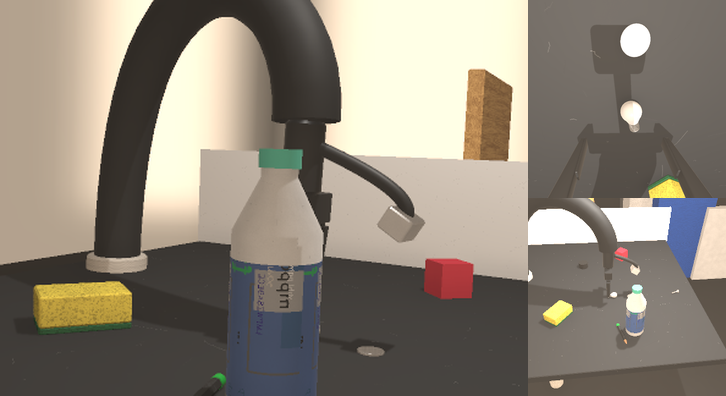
(1) Along the viewing direction, how far away is the coin at (635, 40)?
Solution: 98 mm
(2) Is the sponge at (666, 188) nearer to the camera than the bulb at (631, 114), or the other way round?
Solution: the bulb
(3) Say whether pixel (674, 9) sits closer to the lens than pixel (713, 134) does. Reply YES or NO.
Solution: YES
(4) what depth is pixel (566, 91) at
Solution: 117 mm
(5) Taking depth into account, what's the distance between pixel (545, 147) and the sponge at (666, 188)?
Solution: 217 mm
(6) At what distance from the camera does pixel (668, 126) appear?
Solution: 159 mm
(7) Pixel (589, 69) vs pixel (545, 147), which is nearer the lens?
Solution: pixel (589, 69)
(8) Where along the depth axis is pixel (614, 69), counting from the camera?
Solution: 111 mm
